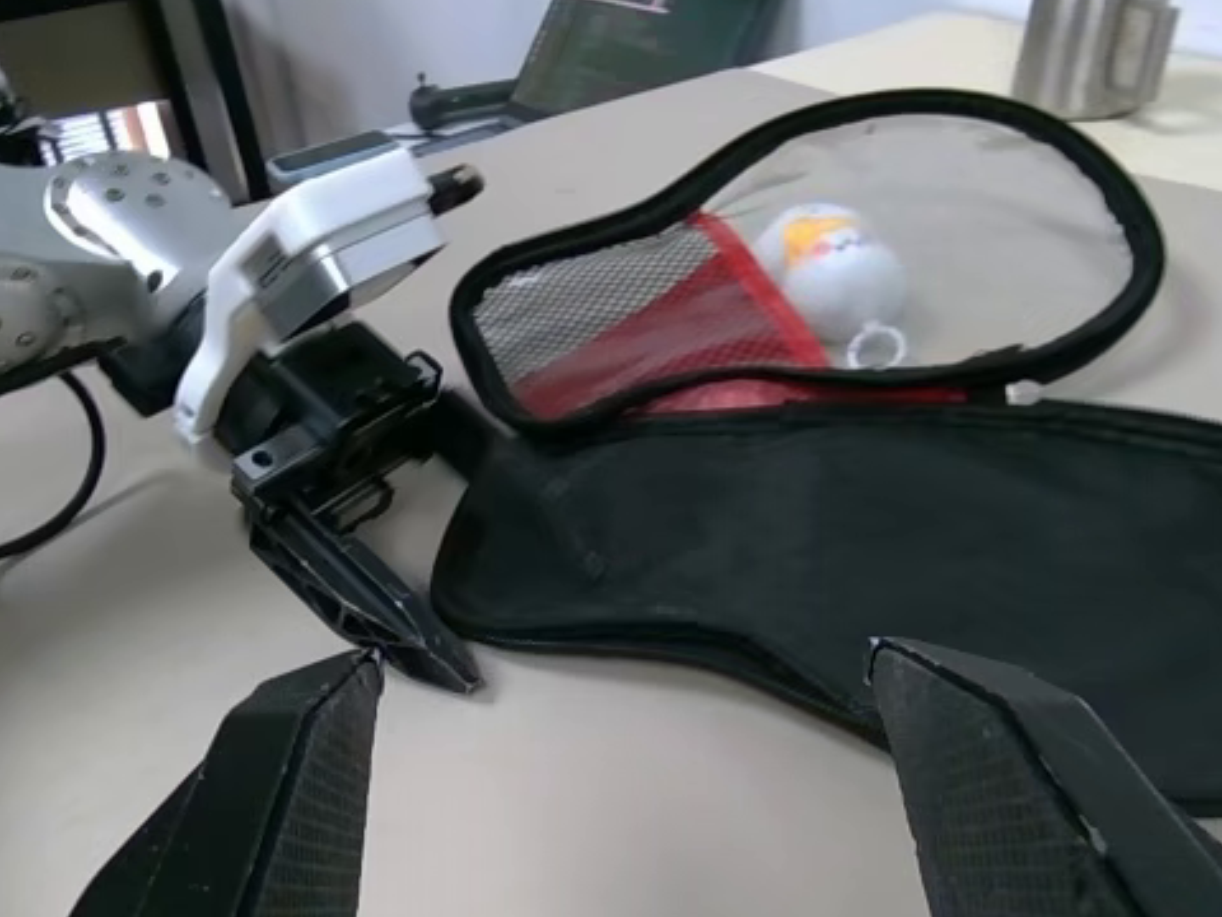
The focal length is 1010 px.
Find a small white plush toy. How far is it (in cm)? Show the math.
Pixel: (836, 273)
Edges: (807, 319), (885, 246)
Apparent span = √((885 - 807)² + (319 - 246)²) = 107 px
Real span ≈ 4.1 cm
Depth = focal length · real span / apparent span = 1010 · 4.1 / 107 = 38.7 cm
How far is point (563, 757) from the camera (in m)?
0.252
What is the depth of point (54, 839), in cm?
25.8
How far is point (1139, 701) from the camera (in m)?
0.237
